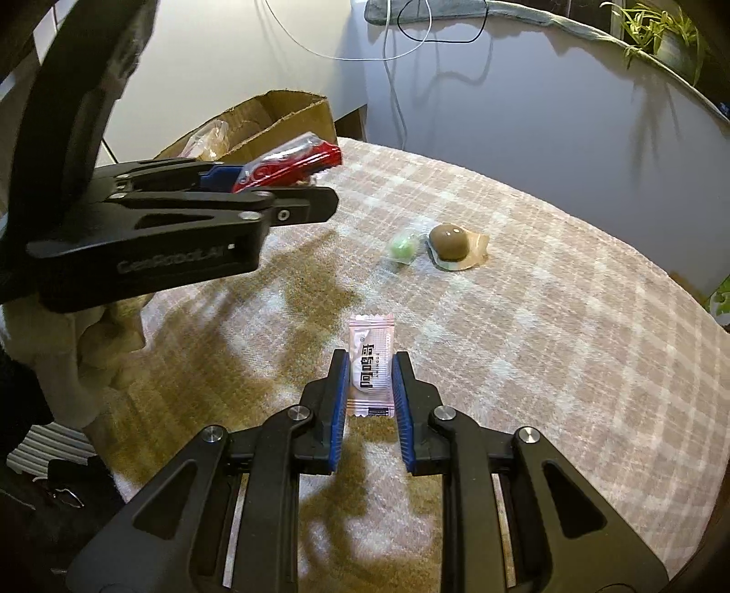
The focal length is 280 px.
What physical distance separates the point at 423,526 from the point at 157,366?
21.0cm

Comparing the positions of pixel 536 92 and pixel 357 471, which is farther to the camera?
pixel 536 92

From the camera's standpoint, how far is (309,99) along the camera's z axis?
26.8 centimetres

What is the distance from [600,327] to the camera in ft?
0.467

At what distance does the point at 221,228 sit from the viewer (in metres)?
0.072

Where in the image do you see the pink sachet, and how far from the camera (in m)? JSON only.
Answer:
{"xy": [370, 365], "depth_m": 0.116}

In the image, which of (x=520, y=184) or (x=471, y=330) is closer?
(x=471, y=330)

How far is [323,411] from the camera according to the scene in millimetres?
75

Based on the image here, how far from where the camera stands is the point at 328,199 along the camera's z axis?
13.6 centimetres

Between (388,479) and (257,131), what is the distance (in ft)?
1.437

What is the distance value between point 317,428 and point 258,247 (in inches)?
2.24

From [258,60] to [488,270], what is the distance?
1.804 feet

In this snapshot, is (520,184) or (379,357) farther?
(520,184)

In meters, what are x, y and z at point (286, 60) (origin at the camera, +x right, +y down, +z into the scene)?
(-0.166, -0.471, 0.421)

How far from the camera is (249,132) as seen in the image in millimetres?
342

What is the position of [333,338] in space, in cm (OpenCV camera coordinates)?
(-2.0, 3.0, 16.9)

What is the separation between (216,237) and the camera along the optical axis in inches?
2.81

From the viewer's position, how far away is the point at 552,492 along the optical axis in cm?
4.3
